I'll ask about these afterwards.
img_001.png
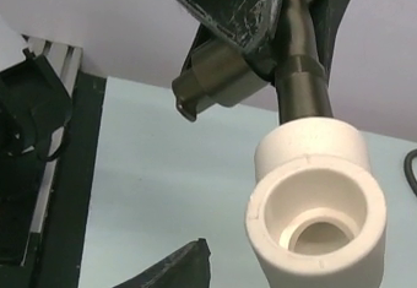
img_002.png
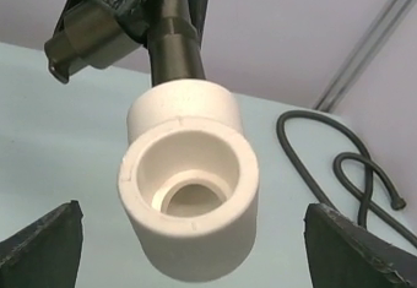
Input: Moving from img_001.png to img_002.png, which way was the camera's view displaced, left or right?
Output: right
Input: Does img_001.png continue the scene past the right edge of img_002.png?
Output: no
